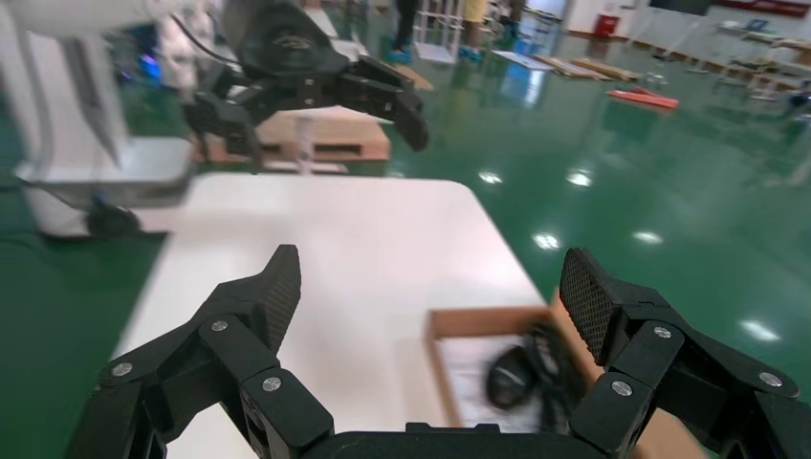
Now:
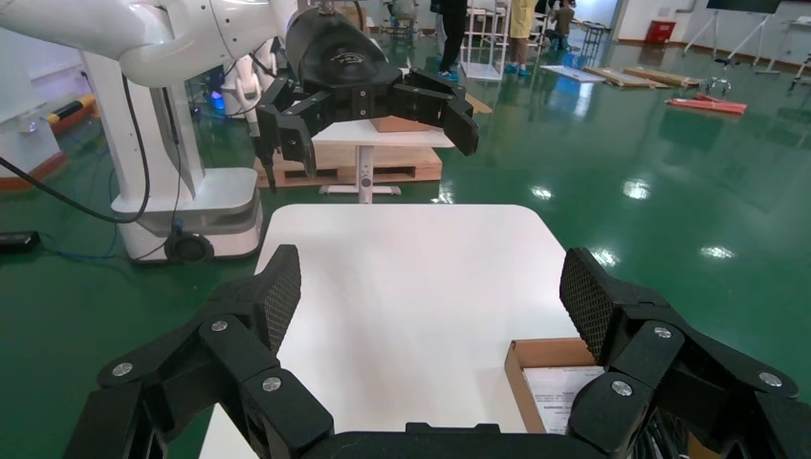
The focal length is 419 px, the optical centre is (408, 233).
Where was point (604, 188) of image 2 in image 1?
[549, 175]
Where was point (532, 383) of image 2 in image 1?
[448, 353]
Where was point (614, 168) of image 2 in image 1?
[559, 156]
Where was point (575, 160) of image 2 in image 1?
[521, 145]
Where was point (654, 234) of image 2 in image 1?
[591, 218]
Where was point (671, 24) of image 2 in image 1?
[616, 19]
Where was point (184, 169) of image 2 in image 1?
[105, 137]
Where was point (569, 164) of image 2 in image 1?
[515, 149]
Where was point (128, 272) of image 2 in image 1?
[41, 248]
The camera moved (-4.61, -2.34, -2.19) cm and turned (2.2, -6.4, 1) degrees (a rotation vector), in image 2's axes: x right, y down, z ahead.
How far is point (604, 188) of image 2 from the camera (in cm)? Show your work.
In image 1: (549, 175)
Lens distortion: small
With the camera's turn undone = (549, 175) rotated by (-2.2, 6.4, -1) degrees = (602, 186)
Shift in x = 602 − 604 = -2 px, too small to triangulate
Estimated depth ≈ 269.3 cm
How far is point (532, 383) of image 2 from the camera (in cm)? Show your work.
In image 1: (448, 353)
Lens distortion: small
With the camera's turn undone = (448, 353) rotated by (-2.2, 6.4, -1) degrees = (499, 372)
Shift in x = 499 − 532 = -33 px
Pixels from centre = 499 − 408 = 91 px
Depth = (focal length × move right − pixels from centre × move ahead) ÷ shift = (419 × (-4.61) − 91 × (-2.19)) ÷ (-33) = (-1931.59 − (-199.29)) ÷ (-33) = -1732.3 ÷ (-33) = 52.5 cm
